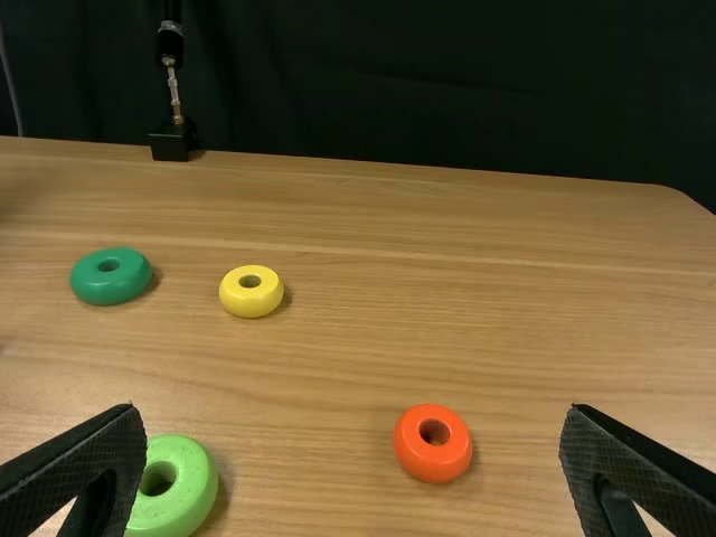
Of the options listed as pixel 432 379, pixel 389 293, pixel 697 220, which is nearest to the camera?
pixel 432 379

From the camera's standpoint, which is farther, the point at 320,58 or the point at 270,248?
the point at 320,58

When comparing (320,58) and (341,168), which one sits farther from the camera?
(320,58)

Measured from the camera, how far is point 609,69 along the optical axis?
596 millimetres

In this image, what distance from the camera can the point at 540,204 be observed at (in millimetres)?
532

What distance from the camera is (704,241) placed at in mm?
485

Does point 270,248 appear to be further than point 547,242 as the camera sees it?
No

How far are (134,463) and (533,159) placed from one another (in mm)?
701

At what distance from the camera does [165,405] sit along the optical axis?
0.263 meters

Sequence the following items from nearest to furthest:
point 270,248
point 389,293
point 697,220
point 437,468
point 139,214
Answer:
1. point 437,468
2. point 389,293
3. point 270,248
4. point 139,214
5. point 697,220

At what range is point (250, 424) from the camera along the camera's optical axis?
257 millimetres

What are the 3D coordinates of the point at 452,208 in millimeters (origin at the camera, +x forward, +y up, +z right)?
(504, 72, 118)

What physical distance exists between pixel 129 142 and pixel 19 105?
18.0 cm

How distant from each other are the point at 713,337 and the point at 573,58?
0.425 m

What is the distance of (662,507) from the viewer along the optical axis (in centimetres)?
6.4

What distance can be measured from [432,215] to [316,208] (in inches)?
5.12

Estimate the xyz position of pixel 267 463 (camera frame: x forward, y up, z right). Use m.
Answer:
(0.238, -0.106, -0.046)

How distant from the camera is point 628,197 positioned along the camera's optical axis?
22.47 inches

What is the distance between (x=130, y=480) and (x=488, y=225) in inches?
17.56

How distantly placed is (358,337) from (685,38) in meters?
0.615

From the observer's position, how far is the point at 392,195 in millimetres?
524

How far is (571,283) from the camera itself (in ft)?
1.305

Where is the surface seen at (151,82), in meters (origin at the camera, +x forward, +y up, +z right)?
(0.650, 0.285, -0.301)
